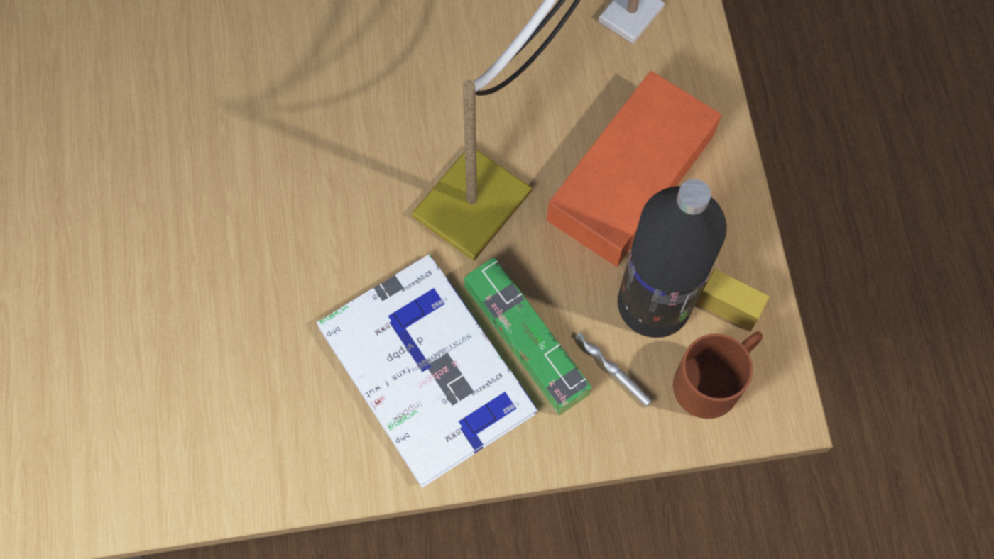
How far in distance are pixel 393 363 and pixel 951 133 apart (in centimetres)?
143.6

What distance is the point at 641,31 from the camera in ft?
5.341

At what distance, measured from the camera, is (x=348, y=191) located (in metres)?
1.559

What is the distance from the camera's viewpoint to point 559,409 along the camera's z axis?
144.5 centimetres

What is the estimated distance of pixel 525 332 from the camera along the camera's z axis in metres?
1.461

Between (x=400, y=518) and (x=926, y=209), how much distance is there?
1.120 metres

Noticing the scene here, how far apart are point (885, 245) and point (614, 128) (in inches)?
40.14

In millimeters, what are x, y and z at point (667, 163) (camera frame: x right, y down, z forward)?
(201, -137, 1513)

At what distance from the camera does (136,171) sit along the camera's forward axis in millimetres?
1566

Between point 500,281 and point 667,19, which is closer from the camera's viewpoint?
point 500,281

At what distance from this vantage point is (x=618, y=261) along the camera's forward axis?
4.951ft

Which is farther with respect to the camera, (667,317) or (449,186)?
(449,186)

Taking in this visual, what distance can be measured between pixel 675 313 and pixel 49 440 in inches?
28.20

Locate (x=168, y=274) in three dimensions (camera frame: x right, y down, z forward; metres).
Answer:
(-0.388, -0.005, 1.520)

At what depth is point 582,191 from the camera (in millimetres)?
1500

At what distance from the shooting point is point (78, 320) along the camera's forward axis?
1.499 m

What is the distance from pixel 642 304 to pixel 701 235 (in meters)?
0.178

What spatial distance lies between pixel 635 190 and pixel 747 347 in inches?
8.93

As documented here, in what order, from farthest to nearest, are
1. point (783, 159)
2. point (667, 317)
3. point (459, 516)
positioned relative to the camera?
point (783, 159) > point (459, 516) > point (667, 317)

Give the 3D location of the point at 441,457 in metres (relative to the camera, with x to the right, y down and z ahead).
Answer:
(-0.062, 0.198, 1.428)

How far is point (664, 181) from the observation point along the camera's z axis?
150.5cm

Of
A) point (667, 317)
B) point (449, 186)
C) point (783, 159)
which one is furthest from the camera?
point (783, 159)
